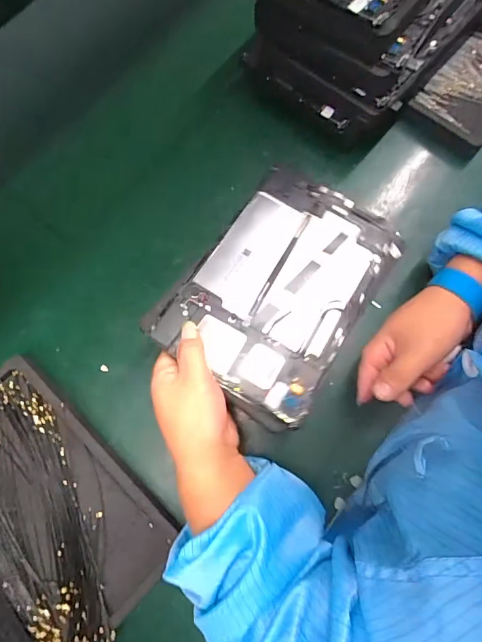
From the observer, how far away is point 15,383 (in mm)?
387

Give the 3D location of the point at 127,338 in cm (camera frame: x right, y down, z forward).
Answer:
(-12.0, 1.8, 41.8)

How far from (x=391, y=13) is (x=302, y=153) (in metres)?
0.142

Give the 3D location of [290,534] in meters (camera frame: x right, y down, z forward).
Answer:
(0.034, 0.146, 0.268)

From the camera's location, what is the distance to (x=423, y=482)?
228 millimetres

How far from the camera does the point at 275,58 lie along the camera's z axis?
41.1cm

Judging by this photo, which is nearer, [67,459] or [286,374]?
[286,374]

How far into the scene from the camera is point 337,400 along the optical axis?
38.6cm

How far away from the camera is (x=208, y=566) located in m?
0.246

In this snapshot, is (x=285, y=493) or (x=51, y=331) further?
(x=51, y=331)

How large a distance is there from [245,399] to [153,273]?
0.612 feet

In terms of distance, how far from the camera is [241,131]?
1.537ft

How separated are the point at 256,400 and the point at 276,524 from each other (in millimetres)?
93

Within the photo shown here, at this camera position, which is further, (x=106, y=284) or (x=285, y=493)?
(x=106, y=284)

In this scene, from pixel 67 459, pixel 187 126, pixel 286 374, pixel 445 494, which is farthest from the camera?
pixel 187 126

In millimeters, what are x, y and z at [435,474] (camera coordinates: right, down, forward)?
(112, 88, 225)

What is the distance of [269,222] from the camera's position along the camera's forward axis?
1.293 ft

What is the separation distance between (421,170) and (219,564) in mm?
440

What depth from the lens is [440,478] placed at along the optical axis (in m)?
0.221

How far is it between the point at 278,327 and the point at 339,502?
6.85 inches

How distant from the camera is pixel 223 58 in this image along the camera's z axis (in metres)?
0.494

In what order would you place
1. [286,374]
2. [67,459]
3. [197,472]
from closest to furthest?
[197,472]
[286,374]
[67,459]

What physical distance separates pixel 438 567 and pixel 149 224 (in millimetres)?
390
